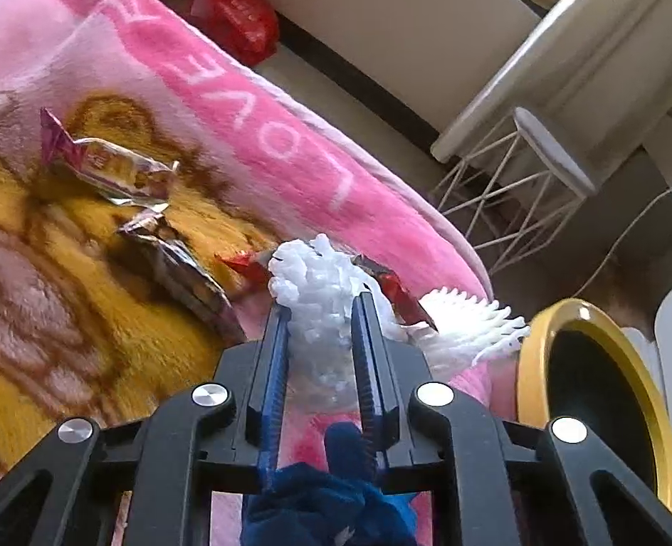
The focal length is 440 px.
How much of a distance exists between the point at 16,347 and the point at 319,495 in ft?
0.405

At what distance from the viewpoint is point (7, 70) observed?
0.180m

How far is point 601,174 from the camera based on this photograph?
120.8 centimetres

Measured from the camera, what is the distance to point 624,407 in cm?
37.9

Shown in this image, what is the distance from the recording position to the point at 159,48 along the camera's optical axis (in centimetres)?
25.2

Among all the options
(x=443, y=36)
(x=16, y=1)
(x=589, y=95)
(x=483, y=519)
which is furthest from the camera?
(x=443, y=36)

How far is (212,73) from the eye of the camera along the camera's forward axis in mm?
276

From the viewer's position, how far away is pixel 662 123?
3.402 feet

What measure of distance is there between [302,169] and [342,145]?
0.222 feet

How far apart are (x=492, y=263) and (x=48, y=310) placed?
126.8cm

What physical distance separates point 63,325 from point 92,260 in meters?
0.035

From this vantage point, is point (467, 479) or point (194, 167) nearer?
point (467, 479)

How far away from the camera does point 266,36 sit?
49.20 inches

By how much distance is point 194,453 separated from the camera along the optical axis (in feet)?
0.223

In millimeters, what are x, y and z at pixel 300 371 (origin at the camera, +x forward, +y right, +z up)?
(130, -10, -30)

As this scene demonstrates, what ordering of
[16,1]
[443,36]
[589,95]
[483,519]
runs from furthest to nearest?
[443,36], [589,95], [16,1], [483,519]

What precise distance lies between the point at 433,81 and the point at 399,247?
4.077ft

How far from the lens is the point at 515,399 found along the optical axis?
26.9 cm

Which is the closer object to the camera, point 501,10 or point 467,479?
point 467,479

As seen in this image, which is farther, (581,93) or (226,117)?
(581,93)

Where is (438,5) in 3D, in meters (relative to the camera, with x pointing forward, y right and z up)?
(1.163, 0.336, 0.825)

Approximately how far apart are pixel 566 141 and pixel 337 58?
827mm

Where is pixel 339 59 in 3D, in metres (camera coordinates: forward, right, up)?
(1.399, 0.019, 0.739)
